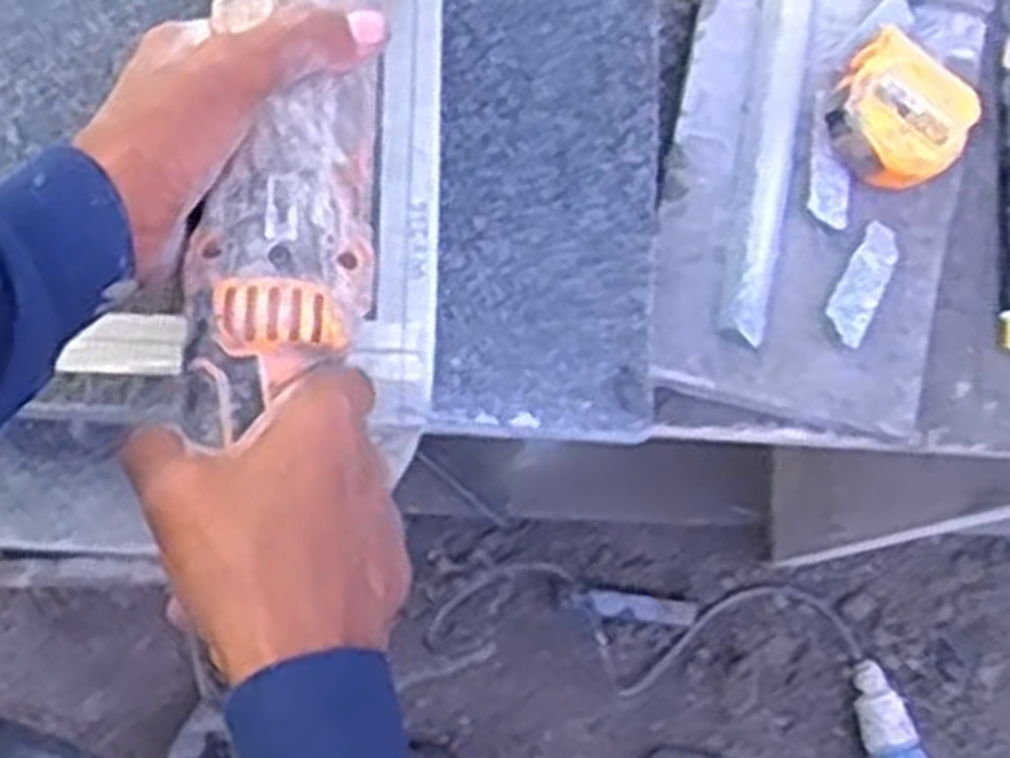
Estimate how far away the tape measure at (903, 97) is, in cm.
61.1
